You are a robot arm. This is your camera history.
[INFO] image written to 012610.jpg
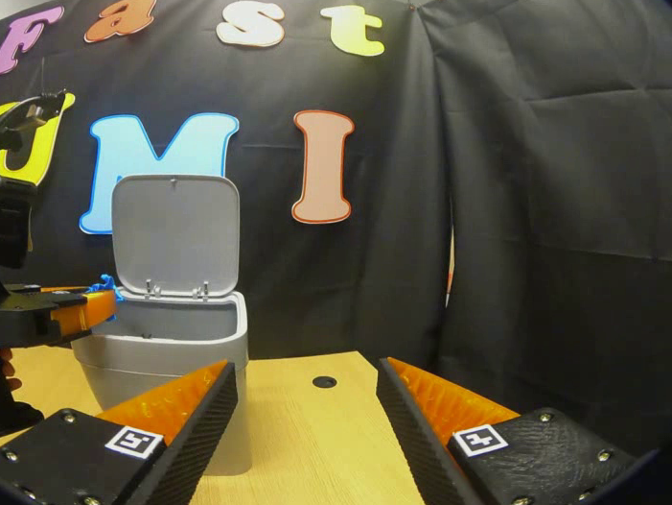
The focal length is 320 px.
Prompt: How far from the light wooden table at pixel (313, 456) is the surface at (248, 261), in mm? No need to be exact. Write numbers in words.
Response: Four hundred ninety-six millimetres.

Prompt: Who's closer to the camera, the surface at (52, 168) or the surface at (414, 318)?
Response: The surface at (52, 168).

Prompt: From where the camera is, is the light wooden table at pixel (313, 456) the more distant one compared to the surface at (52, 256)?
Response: No.

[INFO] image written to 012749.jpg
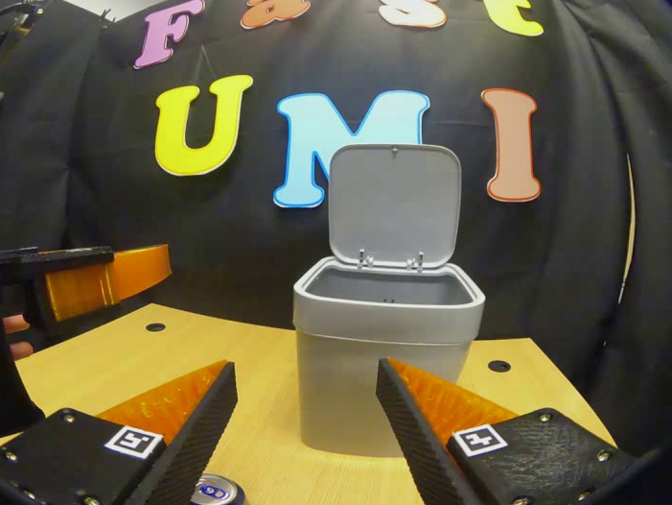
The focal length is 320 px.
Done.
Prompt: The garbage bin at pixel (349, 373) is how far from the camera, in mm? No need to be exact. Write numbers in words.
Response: Three hundred eight millimetres.

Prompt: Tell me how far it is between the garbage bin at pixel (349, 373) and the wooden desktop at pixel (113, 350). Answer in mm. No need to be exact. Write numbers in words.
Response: Five hundred seventy-six millimetres.

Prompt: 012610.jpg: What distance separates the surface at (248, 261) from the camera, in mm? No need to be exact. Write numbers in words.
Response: Six hundred ninety millimetres.

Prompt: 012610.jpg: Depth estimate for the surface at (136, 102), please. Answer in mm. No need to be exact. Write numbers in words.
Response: Five hundred twenty-five millimetres.

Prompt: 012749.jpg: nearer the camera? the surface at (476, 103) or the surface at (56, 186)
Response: The surface at (476, 103).

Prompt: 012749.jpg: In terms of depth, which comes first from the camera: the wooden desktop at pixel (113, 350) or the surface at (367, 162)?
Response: The surface at (367, 162).

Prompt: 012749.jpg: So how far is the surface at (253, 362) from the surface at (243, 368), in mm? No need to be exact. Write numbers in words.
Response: Thirty-five millimetres.

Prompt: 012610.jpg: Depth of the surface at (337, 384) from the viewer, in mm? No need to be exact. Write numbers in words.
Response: Six hundred seventy-five millimetres.

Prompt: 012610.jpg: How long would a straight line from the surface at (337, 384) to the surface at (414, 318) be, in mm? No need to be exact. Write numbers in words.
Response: Three hundred seven millimetres.

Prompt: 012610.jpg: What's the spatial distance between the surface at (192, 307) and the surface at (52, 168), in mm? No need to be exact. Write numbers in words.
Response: Five hundred fifty-two millimetres.

